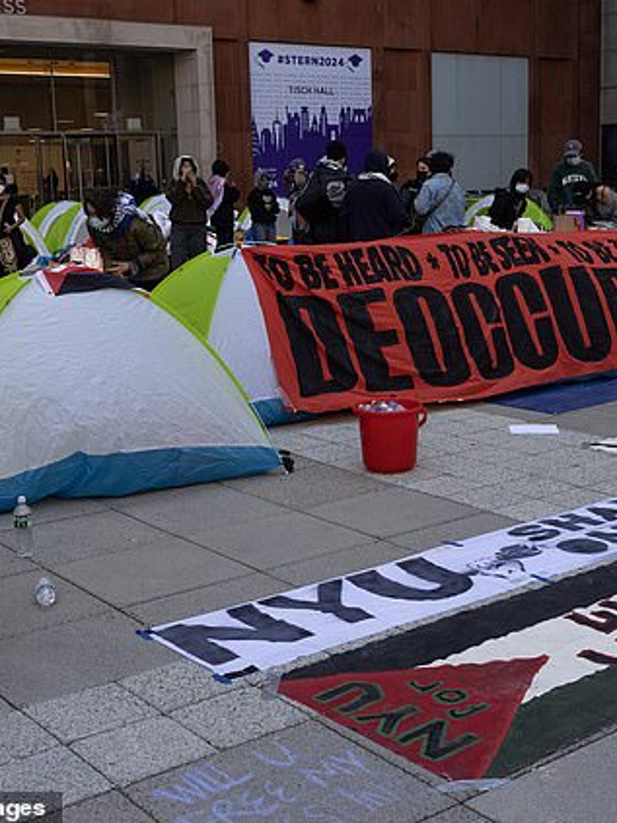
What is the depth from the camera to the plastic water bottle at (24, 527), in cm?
577.7
